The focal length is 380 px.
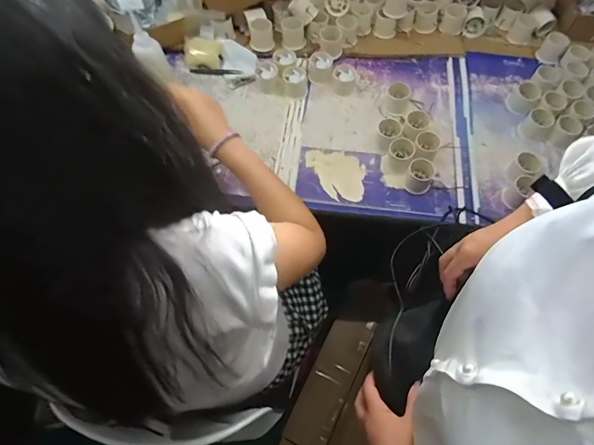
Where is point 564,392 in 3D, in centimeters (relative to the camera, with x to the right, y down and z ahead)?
(15.5, 9.8, 20.5)

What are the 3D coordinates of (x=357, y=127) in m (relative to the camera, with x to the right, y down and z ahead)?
(0.135, -0.211, 0.827)

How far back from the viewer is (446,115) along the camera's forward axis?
826 millimetres

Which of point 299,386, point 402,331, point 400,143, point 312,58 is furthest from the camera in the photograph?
point 299,386

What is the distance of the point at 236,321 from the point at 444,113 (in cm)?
66.7

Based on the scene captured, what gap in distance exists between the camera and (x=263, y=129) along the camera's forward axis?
32.71 inches

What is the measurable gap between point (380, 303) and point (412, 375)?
67.0 cm

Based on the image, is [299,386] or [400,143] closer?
[400,143]

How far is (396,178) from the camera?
2.476 feet

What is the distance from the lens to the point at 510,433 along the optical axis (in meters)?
0.227

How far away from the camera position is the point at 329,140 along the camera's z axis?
2.683 feet

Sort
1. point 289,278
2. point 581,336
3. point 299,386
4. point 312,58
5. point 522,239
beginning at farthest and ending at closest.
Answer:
point 299,386, point 312,58, point 289,278, point 522,239, point 581,336

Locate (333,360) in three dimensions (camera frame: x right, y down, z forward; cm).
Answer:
(10.8, 40.5, 110.0)

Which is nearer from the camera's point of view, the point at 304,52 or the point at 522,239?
the point at 522,239

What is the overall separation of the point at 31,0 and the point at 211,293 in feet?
0.911

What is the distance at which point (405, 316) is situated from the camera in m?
0.527

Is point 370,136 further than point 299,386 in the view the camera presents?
No

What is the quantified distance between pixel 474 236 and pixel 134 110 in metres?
0.406

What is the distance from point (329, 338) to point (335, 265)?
21.6 centimetres

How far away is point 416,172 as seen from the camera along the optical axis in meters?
0.746

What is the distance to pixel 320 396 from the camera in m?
1.060

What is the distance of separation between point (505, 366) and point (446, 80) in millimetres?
799

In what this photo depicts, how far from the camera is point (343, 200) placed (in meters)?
0.748
